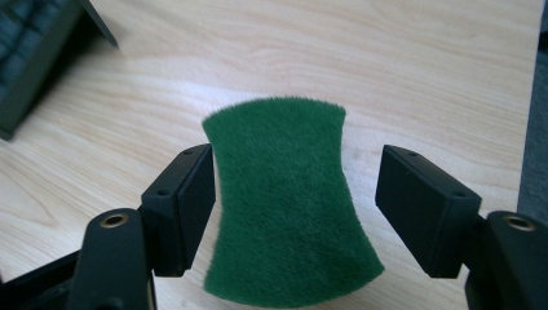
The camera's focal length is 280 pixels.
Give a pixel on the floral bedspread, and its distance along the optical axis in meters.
I can't tell, because I don't see any floral bedspread.
Can you estimate how far the spot at pixel 518,65 is from the spot at pixel 234,60?
0.196 m
Could you estimate how far the spot at pixel 469,233 is from the camera?
0.068 m
